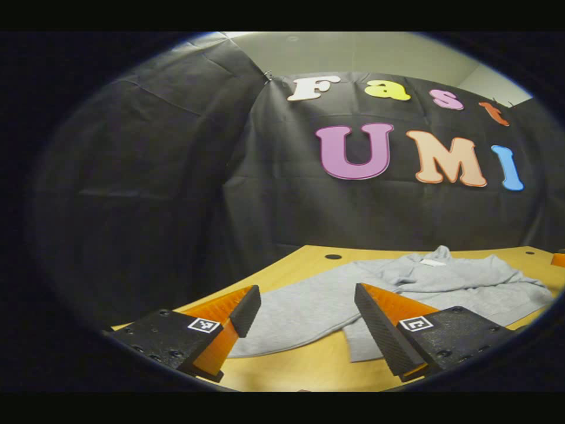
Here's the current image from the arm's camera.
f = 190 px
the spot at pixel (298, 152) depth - 0.770m.
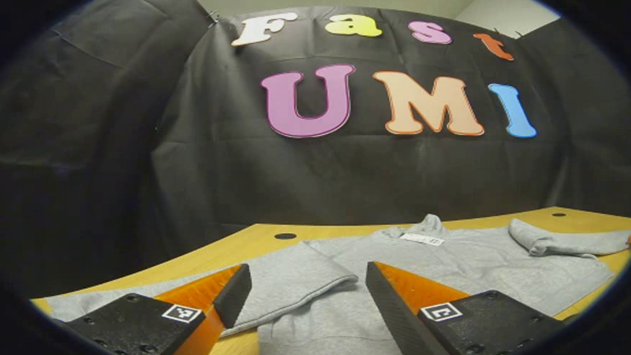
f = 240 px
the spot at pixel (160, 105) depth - 0.660m.
